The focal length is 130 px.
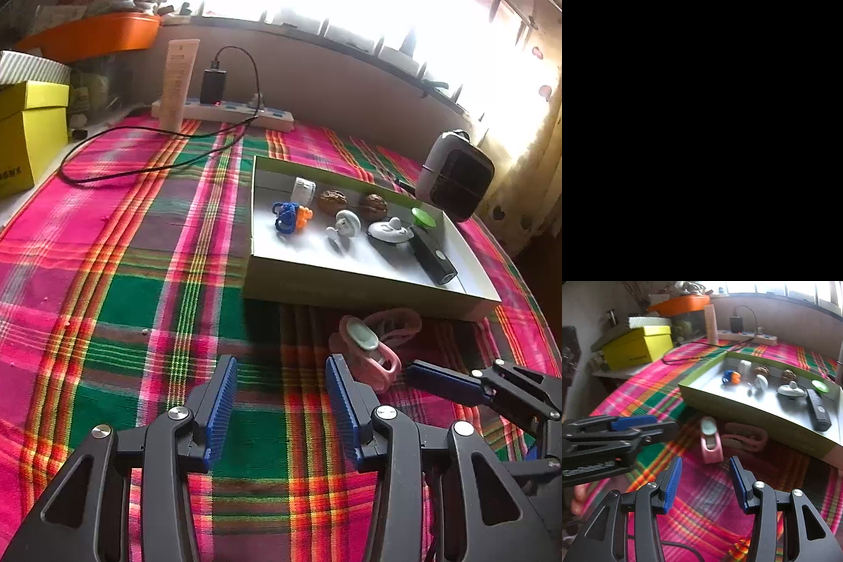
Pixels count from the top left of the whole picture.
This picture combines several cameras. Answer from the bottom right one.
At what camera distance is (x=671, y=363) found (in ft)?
1.093

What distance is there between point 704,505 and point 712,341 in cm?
43.6

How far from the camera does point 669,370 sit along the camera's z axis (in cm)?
30.1

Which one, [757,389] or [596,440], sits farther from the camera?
[757,389]

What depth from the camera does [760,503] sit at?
0.194 ft

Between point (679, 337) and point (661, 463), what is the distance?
1.841 feet

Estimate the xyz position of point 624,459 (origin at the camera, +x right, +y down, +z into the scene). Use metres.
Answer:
(-0.047, 0.022, 0.068)

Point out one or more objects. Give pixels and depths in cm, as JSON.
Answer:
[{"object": "desk", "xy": [808, 477], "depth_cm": 9.7}, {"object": "tray", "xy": [761, 416], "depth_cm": 12.3}]

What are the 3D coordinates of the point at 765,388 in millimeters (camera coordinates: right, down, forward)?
(97, -51, 184)

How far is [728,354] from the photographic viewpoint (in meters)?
0.242

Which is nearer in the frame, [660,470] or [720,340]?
[660,470]

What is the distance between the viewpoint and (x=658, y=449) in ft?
0.511

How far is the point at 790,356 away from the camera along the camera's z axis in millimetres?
287

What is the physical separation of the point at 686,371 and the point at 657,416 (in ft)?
0.446

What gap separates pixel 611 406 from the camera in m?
0.250

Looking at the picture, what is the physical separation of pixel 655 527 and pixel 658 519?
70mm

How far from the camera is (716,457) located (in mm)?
119
